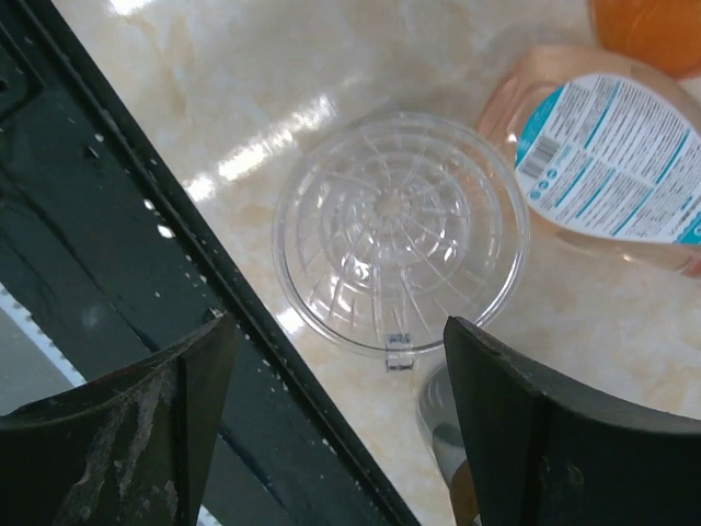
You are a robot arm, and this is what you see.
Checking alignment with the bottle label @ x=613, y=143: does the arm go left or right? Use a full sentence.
To reach the bottle label @ x=613, y=143, the hand has to go right.
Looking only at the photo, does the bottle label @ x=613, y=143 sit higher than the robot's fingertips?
Yes.
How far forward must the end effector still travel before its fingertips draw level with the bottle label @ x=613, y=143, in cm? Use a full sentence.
Along where the gripper points, the separation between its tips and the bottle label @ x=613, y=143 is 8 cm.
